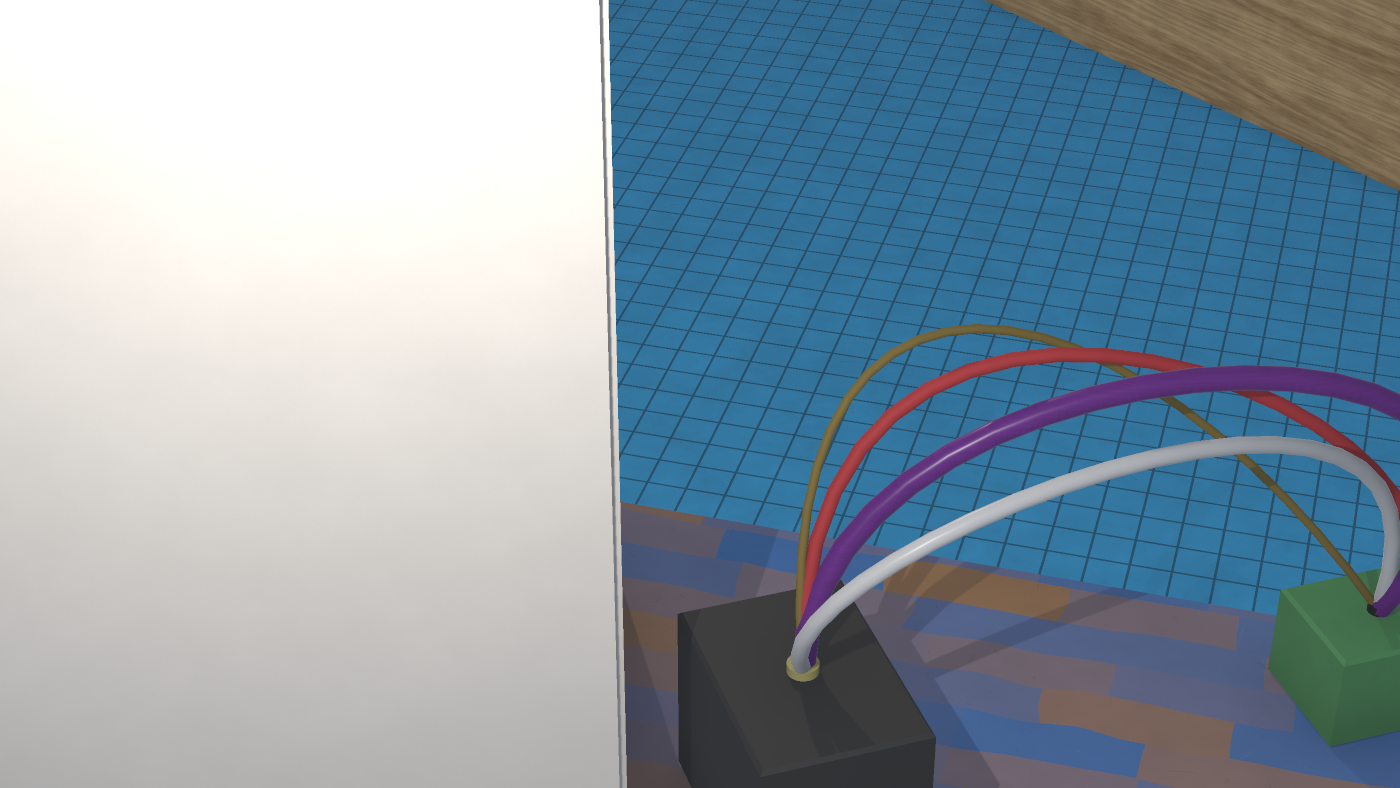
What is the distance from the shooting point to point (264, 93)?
95.3 cm

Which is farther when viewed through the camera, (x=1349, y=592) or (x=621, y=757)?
(x=1349, y=592)

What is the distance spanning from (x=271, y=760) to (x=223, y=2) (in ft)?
1.206

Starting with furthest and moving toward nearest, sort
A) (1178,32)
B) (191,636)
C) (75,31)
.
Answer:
(1178,32)
(191,636)
(75,31)

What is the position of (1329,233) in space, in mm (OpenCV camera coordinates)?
(874, -223, 3552)

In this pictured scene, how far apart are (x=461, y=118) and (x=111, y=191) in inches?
5.38

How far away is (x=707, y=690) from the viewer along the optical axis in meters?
1.265

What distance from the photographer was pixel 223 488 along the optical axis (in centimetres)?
105.1

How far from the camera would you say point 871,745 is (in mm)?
1211

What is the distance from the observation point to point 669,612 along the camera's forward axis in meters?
1.459

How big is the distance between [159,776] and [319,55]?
36.5 cm

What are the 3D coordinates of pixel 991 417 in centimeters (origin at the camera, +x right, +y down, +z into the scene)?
(36.2, 2.9, 317.8)

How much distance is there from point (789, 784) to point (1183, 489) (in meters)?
1.924

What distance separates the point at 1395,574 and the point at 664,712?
39.5 cm

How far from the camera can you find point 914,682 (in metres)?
1.408

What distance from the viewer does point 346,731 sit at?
112.8cm

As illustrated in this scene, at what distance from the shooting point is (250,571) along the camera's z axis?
107.6 cm

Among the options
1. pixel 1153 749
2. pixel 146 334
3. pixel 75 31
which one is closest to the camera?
pixel 75 31

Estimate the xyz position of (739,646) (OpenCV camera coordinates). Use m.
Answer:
(0.020, 0.126, 1.272)

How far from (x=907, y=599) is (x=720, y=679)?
24.4cm

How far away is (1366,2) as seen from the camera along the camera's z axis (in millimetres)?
3573

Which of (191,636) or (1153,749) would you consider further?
(1153,749)
